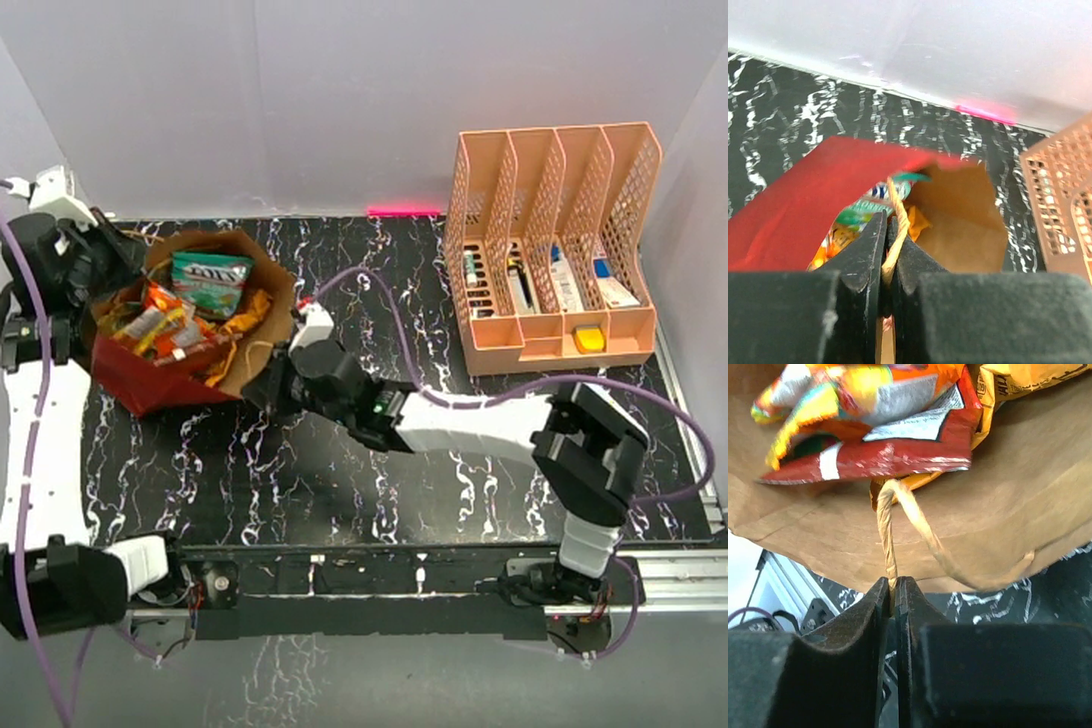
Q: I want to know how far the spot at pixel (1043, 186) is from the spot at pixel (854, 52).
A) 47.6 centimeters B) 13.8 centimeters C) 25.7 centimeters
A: A)
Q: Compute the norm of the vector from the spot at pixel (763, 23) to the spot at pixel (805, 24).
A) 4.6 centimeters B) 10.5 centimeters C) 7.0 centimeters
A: C)
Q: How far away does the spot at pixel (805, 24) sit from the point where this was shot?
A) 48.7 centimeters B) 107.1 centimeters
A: A)
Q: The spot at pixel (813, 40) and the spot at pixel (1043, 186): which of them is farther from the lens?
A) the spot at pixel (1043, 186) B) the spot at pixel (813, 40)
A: A)
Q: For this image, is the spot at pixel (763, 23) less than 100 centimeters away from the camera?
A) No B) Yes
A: B)
